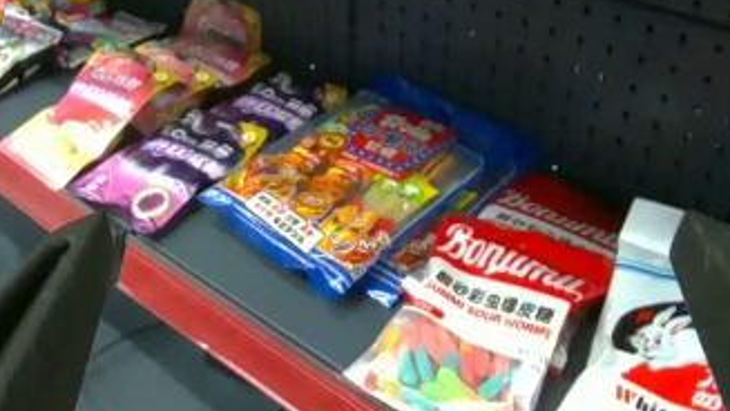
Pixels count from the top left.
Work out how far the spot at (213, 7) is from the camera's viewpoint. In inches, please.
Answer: 33.8 inches
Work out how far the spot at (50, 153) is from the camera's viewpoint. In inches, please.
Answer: 27.1 inches
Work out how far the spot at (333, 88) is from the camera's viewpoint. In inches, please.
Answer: 28.9 inches
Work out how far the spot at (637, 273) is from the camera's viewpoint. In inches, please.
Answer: 19.8 inches
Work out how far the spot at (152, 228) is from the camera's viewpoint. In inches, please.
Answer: 23.7 inches
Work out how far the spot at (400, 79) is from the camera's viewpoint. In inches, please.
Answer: 27.7 inches
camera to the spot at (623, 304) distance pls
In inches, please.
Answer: 19.2 inches
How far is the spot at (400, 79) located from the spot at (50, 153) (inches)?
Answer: 13.2 inches
